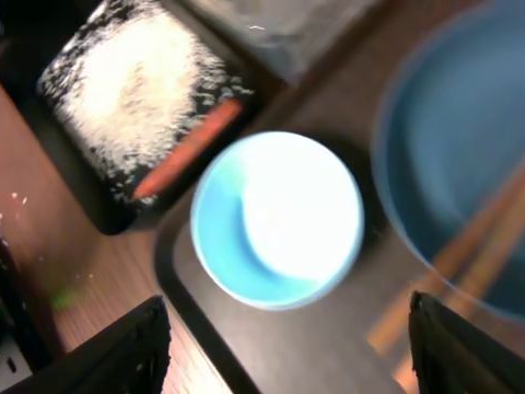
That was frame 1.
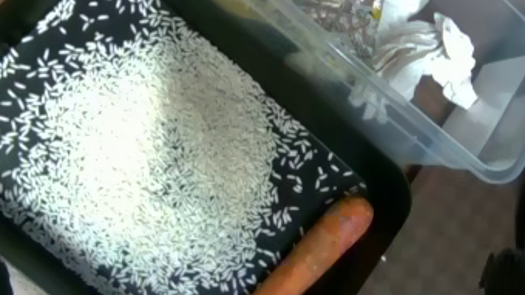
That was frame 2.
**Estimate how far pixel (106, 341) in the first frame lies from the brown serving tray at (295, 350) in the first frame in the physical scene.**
0.221 meters

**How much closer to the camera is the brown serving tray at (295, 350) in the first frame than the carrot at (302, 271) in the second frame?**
0.058 meters

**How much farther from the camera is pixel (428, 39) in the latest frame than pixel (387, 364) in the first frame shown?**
0.091 meters

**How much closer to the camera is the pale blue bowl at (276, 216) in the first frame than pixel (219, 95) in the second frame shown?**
0.048 meters

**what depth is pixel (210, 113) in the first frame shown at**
0.306 meters

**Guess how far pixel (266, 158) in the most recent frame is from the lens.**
0.345 meters

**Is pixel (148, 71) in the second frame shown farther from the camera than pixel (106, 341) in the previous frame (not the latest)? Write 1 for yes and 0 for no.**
1

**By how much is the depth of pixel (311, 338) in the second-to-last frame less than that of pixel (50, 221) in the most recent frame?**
0.040 meters

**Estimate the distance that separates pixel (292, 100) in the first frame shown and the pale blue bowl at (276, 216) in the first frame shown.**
0.098 meters

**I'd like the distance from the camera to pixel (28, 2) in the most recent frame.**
0.291 meters

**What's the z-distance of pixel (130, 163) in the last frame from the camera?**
0.319 meters

